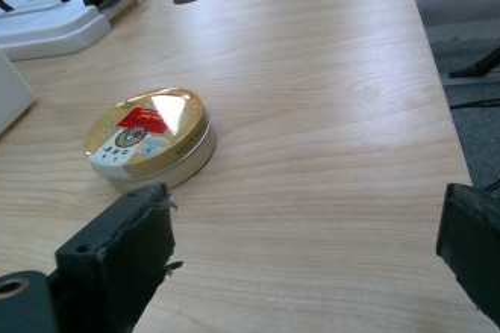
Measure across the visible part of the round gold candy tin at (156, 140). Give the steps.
Real size ≈ 6.4 cm
Opposite edges: (92, 164), (208, 121)
Size in pixels = sqrt((208 - 92)^2 + (164 - 121)^2) = 124 px
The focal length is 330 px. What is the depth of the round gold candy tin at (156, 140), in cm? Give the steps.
Distance from the camera = focal length * real size / size in pixels = 330 * 6.4 / 124 = 17.0 cm
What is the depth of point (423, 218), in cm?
13.6
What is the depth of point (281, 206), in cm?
15.6
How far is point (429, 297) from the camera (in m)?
0.12
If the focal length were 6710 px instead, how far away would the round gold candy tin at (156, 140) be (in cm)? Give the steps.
Distance from the camera = focal length * real size / size in pixels = 6710 * 6.4 / 124 = 346.3 cm
